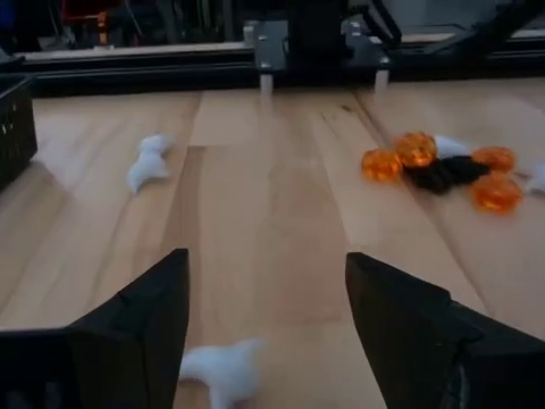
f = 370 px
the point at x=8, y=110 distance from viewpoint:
21.3 cm
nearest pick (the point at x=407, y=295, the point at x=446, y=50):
the point at x=407, y=295
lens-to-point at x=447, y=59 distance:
35.6 cm
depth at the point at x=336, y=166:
23.9 cm
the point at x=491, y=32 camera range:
34.6 cm
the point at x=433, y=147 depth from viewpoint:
21.8 cm
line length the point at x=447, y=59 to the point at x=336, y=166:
20.4 cm
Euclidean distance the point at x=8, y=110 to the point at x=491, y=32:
39.6 cm
